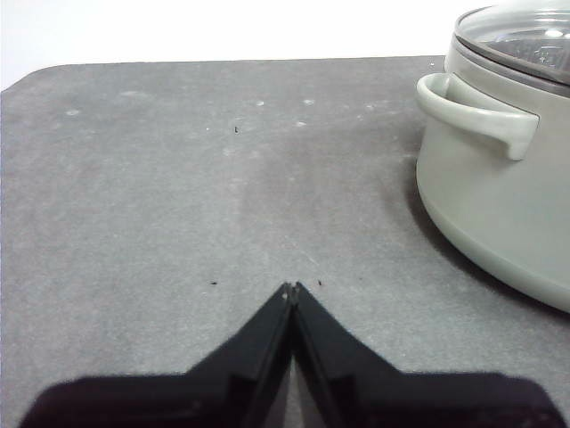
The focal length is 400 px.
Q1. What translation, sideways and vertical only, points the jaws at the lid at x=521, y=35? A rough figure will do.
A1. Shift 18 centimetres to the right and 9 centimetres up.

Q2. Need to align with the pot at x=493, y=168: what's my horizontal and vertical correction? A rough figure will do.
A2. Move 11 centimetres to the right and 2 centimetres up.

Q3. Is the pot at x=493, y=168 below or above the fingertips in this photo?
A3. In the photo, the pot at x=493, y=168 is above the fingertips.

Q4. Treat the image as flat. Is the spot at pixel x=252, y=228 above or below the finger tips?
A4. The spot at pixel x=252, y=228 appears above the finger tips in the image.

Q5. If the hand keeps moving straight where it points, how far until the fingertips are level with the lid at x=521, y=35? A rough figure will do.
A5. Still 23 centimetres.

